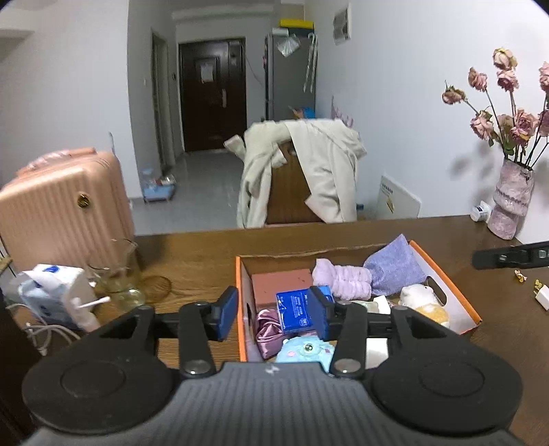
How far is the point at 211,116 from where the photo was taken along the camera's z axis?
163.61 inches

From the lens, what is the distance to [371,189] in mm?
1680

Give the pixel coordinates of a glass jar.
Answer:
[120, 274]

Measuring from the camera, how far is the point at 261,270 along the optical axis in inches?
16.70

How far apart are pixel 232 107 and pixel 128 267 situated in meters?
4.372

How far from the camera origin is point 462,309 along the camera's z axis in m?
0.298

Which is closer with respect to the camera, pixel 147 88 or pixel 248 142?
pixel 248 142

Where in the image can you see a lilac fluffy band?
(343, 280)

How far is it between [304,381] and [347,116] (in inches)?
86.19

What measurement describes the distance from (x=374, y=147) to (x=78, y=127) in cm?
282.4

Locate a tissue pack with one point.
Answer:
(51, 292)

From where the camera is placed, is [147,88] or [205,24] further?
[205,24]

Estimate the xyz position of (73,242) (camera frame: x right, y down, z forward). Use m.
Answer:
(-0.370, 0.024, 0.366)

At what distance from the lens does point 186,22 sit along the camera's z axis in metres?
3.147

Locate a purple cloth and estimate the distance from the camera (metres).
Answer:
(395, 266), 0.397 metres

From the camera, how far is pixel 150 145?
2.783 m

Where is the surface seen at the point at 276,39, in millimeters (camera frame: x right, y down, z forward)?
(28, -2090, 2257)

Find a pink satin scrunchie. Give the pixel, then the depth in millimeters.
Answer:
(266, 329), 322 millimeters

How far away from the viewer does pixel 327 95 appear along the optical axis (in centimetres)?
228.2

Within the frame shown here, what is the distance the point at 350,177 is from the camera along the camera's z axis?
1.069 metres

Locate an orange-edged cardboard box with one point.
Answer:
[237,271]

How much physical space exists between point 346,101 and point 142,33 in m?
2.395
